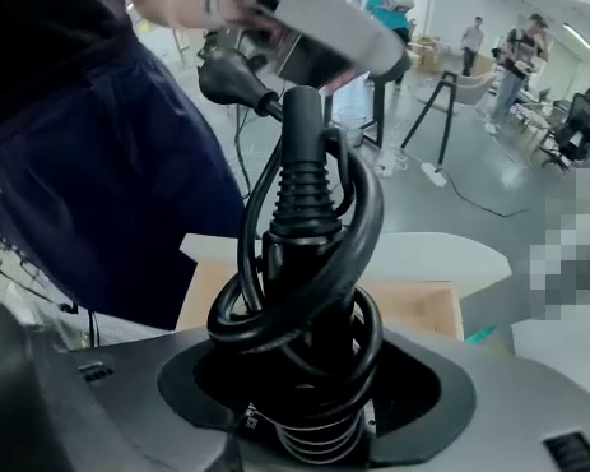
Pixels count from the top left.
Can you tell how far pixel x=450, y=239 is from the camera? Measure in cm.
17.8 cm.

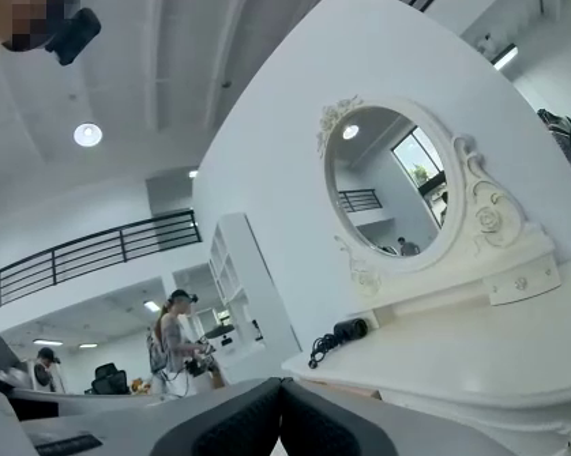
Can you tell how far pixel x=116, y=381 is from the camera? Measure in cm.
173.6 cm.

